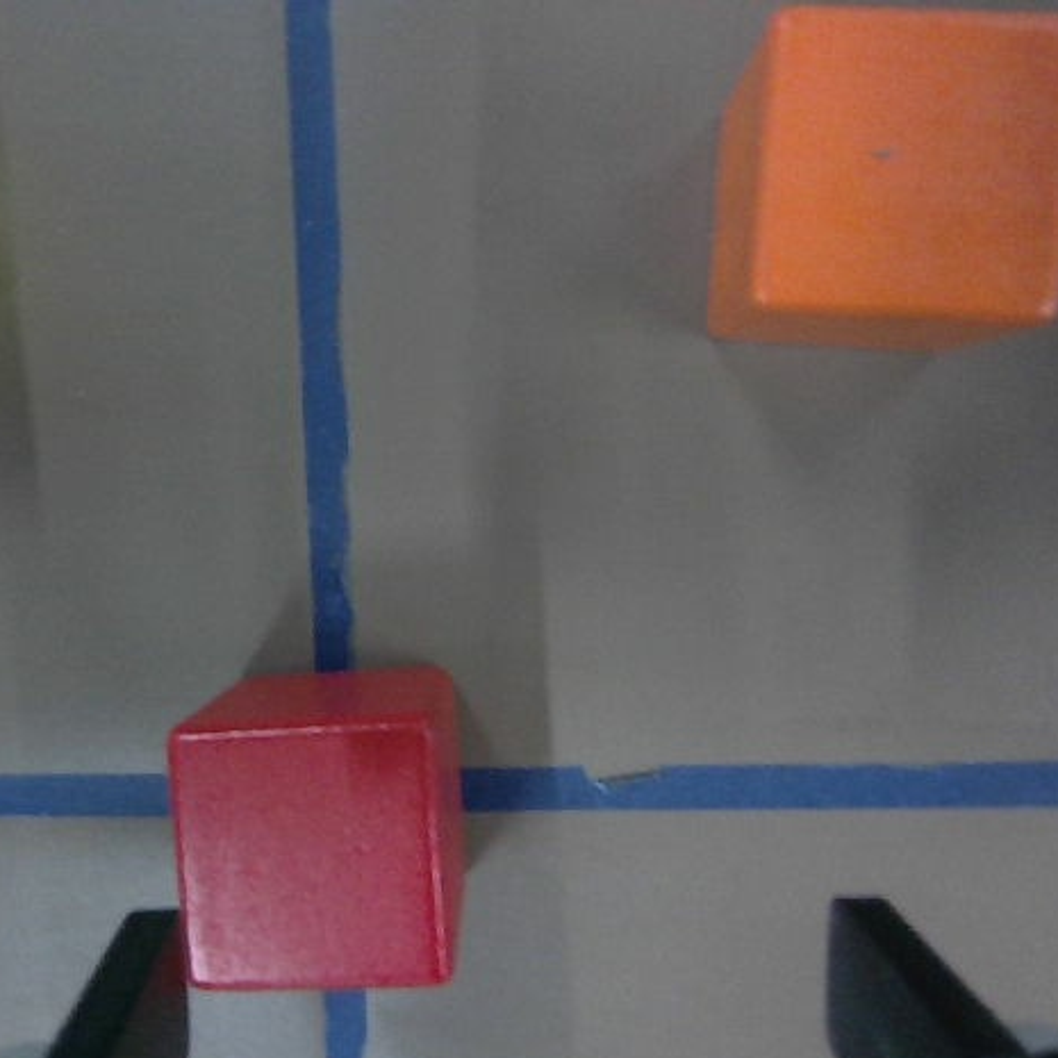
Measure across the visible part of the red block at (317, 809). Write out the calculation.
True size ≈ 6.3 cm
Endpoints: (309, 674), (328, 987)
Size in pixels = √((328 - 309)² + (987 - 674)²) = 314 px
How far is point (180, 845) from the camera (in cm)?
19.2
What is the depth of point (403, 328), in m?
0.229
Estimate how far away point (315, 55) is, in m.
0.227
